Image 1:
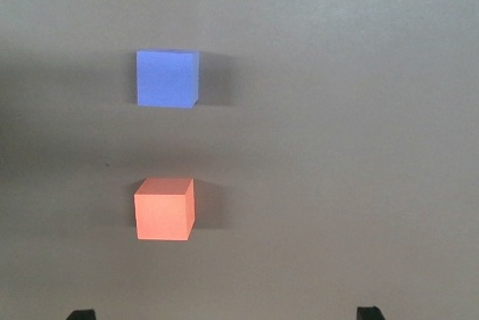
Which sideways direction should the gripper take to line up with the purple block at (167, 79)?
Left

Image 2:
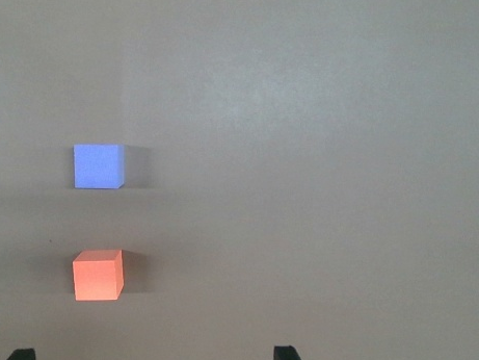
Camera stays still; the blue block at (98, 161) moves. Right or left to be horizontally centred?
Right

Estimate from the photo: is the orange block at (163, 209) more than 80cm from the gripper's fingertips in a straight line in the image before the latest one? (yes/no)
No

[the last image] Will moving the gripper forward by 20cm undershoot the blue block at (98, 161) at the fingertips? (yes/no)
Yes

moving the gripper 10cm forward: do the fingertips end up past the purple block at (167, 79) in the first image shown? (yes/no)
No

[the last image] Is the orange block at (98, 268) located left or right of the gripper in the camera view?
Left

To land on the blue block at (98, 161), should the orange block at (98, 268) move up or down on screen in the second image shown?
Up

